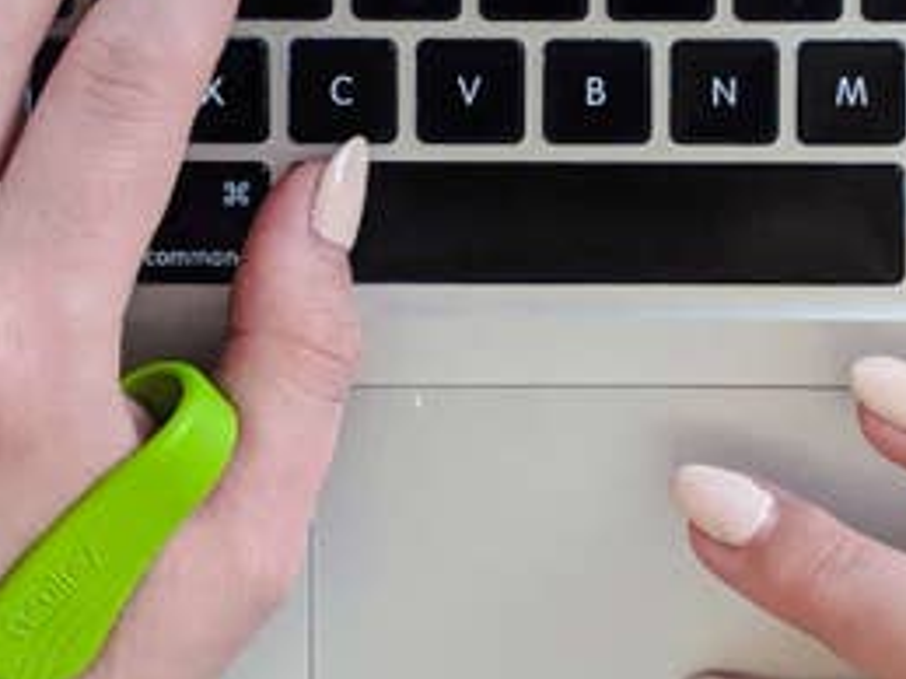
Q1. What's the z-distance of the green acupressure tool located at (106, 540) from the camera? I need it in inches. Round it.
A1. 18 in

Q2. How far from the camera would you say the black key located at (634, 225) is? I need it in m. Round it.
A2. 0.50 m

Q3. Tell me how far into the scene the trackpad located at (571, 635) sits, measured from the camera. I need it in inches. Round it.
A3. 20 in

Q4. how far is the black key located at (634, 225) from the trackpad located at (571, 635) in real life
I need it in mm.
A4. 63 mm

